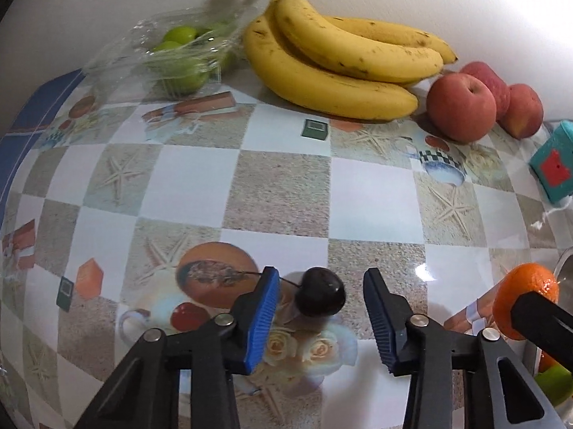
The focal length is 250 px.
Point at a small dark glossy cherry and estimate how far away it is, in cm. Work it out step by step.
Location: (319, 294)
Opposite edges: (296, 292), (345, 292)
Size in the image = 345 - 296 = 49 px
Actual size ≈ 2.5 cm
Distance from the camera = focal length · actual size / size in the image = 250 · 2.5 / 49 = 12.8 cm
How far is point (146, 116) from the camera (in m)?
0.18
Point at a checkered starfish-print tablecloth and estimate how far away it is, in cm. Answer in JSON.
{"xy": [274, 198], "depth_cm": 15.9}
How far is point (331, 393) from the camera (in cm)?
11.1
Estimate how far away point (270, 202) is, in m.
0.16
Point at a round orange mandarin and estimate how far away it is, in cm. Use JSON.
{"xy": [522, 280], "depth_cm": 8.1}
